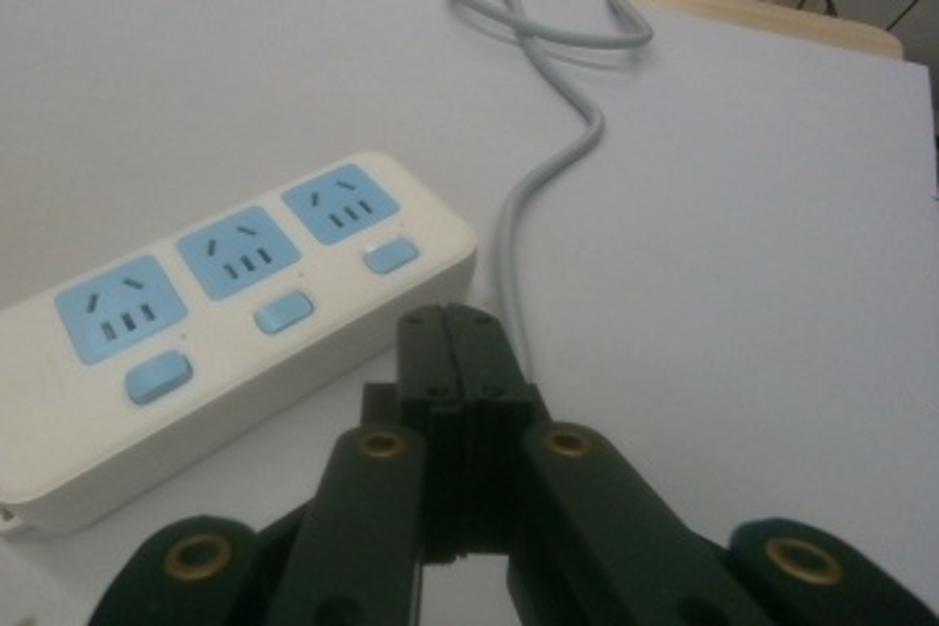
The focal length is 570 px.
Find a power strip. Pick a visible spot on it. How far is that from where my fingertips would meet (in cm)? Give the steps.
Where the fingertips would meet: pixel (437, 345), depth: about 11.2 cm
Power strip: pixel (123, 371), depth: about 16.7 cm
Forward = object depth - fingertip depth = 16.7 - 11.2 = 5.5 cm
Right of the fingertips: about -8.8 cm
Down from the fingertips: about 1.1 cm
Distance = sqrt(forward^2 + right^2 + down^2) = sqrt(5.5^2 + (-8.8)^2 + 1.1^2) = 10.4 cm
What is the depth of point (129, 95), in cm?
30.0
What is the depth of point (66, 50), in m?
0.32
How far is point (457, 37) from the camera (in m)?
0.34
